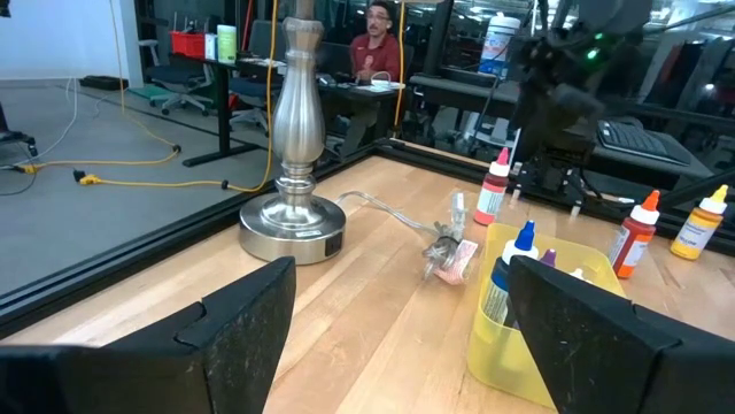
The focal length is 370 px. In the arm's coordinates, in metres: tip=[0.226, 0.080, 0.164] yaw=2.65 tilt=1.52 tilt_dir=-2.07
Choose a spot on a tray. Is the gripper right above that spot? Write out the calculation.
Tray: pixel (502, 353)
Spot straight below the gripper: below the picture
Offset right in the picture ≈ 0.106 m
Offset up in the picture ≈ 0.113 m
Picture right, in the arm's axes = (cos(yaw), sin(yaw)) = (cos(2.65), sin(2.65)) = (-0.882, 0.472)
Picture up, in the arm's axes = (-sin(yaw), cos(yaw)) = (-0.472, -0.882)
Move = offset right × picture right + offset up × picture up = 0.106 × (-0.882, 0.472) + 0.113 × (-0.472, -0.882) = (-0.147, -0.050) m
New position = tip + move = (0.226, 0.080) + (-0.147, -0.050) = (0.079, 0.030) m
Distance to move = √((-0.147)² + (-0.050)²) = 0.155 m
Lined up (within 0.02 m)? 0.155 ≥ 0.02, so no
